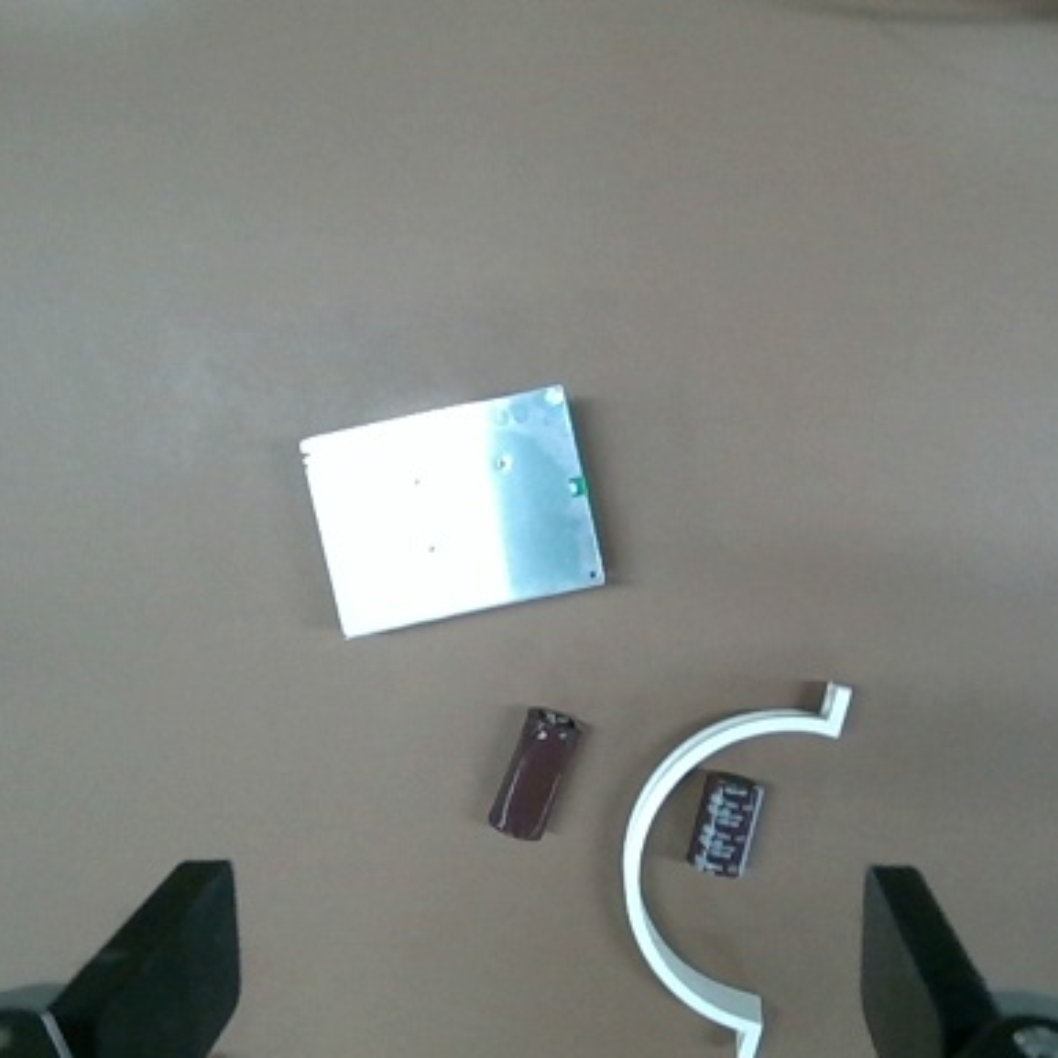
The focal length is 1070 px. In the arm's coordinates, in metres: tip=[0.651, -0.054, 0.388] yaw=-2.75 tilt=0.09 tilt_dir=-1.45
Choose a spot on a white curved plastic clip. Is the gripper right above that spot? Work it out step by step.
White curved plastic clip: at (726, 1004)
Going straight down, the gripper lands at: (580, 638)
Gap right in the image ~ 0.071 m
Gap up in the image ~ -0.189 m
Image right, in the arm's axes = (cos(yaw), sin(yaw)) = (cos(-2.75), sin(-2.75)) = (-0.924, -0.382)
Image up, in the arm's axes = (-sin(yaw), cos(yaw)) = (0.382, -0.924)
Move = gap right * image right + gap up * image up = 0.071 * (-0.924, -0.382) + (-0.189) * (0.382, -0.924) = (-0.138, 0.148) m
Target = tip + move = (0.651, -0.054) + (-0.138, 0.148) = (0.513, 0.094) m
Distance to move = sqrt((-0.138)**2 + 0.148**2) = 0.202 m
Lined up (within 0.02 m)? 0.202 >= 0.02, so no
